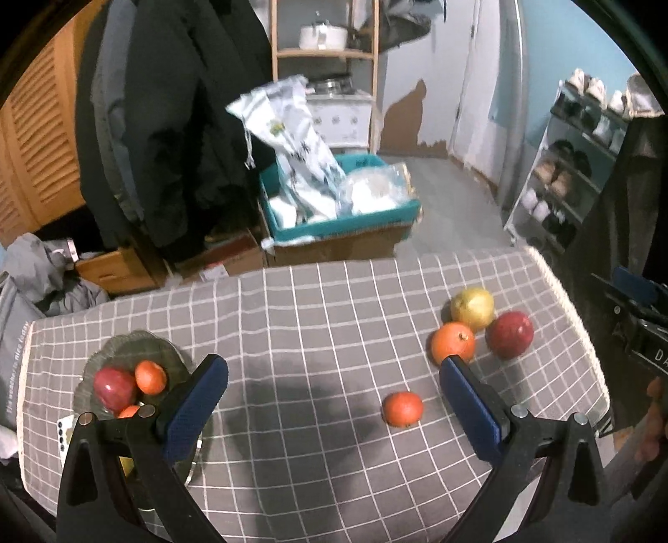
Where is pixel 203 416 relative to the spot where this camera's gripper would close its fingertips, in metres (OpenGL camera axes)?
(-0.047, -0.014, 0.055)

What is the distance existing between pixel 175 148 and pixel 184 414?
0.53 meters

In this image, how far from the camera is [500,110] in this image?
1.09 m

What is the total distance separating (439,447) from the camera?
9.53 inches

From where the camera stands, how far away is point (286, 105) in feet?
1.54

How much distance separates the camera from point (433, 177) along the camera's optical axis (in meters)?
1.42

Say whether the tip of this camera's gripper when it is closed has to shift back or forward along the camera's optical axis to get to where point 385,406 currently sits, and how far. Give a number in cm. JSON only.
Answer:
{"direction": "forward", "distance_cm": 13.0}

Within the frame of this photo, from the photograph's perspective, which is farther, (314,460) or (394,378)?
(394,378)

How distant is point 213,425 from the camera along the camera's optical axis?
0.24 meters

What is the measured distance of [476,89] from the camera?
1145mm

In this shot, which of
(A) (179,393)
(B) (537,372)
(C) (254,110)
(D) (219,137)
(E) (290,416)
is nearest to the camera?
(A) (179,393)

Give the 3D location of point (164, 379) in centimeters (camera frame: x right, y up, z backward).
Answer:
(-22.0, -12.7, -26.6)

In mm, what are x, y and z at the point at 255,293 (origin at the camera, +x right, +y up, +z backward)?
(-108, -16, -351)

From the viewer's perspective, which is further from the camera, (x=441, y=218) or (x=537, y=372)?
(x=441, y=218)

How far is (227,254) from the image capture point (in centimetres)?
73.5

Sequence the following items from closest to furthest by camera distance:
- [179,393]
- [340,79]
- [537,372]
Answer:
[179,393] → [537,372] → [340,79]

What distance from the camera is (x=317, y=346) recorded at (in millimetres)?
322

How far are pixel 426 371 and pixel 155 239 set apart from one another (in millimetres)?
602

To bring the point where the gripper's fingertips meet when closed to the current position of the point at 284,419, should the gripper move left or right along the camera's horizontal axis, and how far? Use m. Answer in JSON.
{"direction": "left", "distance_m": 0.052}

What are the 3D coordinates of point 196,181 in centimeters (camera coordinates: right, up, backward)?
(-33.6, 24.8, -53.5)

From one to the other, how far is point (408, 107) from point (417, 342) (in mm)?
1610

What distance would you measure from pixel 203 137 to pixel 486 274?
66.9 centimetres

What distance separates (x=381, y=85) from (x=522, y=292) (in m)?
0.97

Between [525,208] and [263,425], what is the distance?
1.37 m

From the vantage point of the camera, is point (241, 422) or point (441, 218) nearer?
point (241, 422)

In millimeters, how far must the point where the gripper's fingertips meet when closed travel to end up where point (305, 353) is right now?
191

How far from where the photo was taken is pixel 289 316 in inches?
13.31
